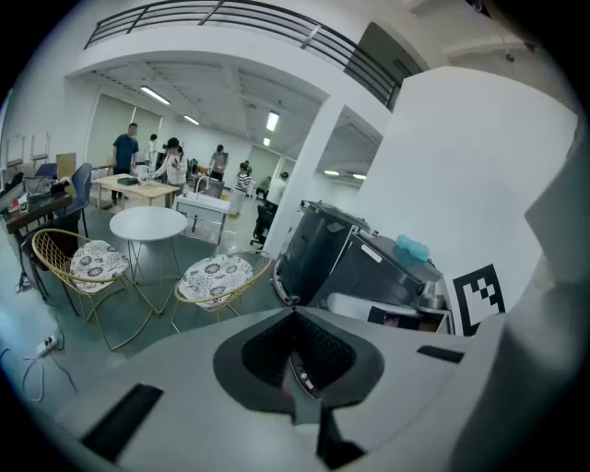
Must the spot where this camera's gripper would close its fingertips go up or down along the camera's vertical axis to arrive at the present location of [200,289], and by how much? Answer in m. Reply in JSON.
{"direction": "down", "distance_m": 0.229}

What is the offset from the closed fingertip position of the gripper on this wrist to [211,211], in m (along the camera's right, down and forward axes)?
(-1.112, -0.400, 1.555)

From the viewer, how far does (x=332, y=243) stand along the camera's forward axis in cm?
121.5

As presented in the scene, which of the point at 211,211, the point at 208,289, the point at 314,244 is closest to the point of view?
the point at 208,289

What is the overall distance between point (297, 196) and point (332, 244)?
83.1cm

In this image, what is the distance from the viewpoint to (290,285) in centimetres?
137.1

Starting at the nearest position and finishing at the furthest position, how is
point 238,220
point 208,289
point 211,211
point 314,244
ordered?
1. point 208,289
2. point 314,244
3. point 211,211
4. point 238,220

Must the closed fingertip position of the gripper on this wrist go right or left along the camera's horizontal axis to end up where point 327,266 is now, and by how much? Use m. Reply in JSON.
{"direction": "right", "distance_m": 0.306}

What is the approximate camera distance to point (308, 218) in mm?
1318

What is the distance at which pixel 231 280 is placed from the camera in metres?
0.75

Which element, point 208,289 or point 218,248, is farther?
point 218,248

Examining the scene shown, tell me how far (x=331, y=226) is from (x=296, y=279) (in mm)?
609

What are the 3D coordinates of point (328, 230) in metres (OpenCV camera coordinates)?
(0.280, -0.064, 1.142)

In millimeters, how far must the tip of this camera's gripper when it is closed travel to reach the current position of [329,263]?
1244

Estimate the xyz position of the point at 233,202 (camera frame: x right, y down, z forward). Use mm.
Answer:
(-1566, -903, 3324)

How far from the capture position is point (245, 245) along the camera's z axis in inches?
98.94

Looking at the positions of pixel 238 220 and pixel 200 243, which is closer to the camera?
pixel 200 243

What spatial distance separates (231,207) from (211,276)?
304.1 cm

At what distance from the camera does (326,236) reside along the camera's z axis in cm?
117.3

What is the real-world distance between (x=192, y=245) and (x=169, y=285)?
0.69 metres

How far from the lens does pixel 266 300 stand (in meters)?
1.34

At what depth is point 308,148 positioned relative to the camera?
148.4cm

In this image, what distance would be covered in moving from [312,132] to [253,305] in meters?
2.03

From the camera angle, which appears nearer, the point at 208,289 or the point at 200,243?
the point at 208,289

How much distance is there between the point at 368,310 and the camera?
117 mm

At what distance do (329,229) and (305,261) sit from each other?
363 mm

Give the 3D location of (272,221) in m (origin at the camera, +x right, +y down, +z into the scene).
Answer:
(-0.352, -0.248, 2.125)
